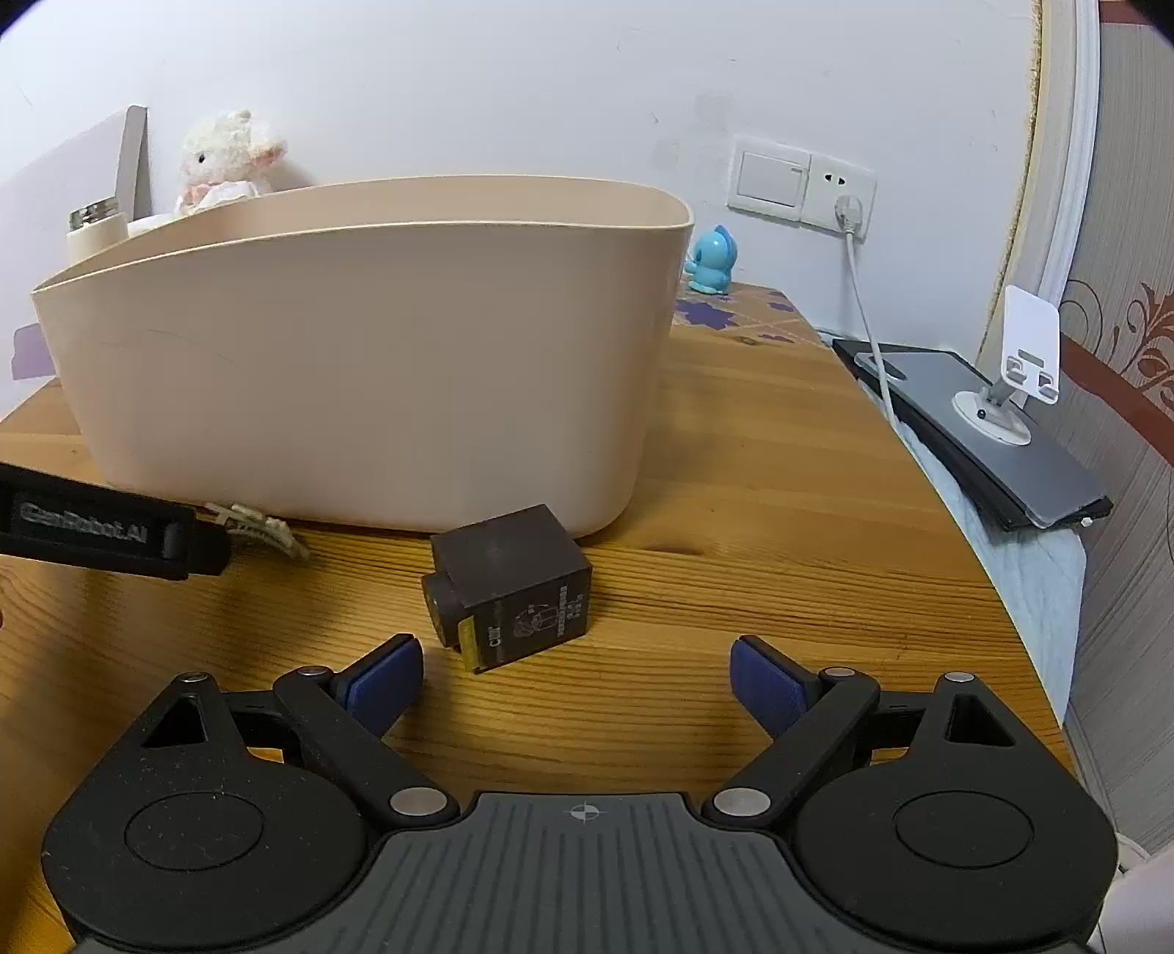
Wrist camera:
[request] 90 mm: is the black cube-shaped box wider than that?
A. No
B. Yes
[reply] A. No
[request] What distance is the blue figurine from the camera at?
A. 993 mm
B. 488 mm
[reply] B. 488 mm
[request] From the camera, how far is the beige basket?
A. 139 mm
B. 35 mm
C. 18 mm
D. 70 mm
[reply] A. 139 mm
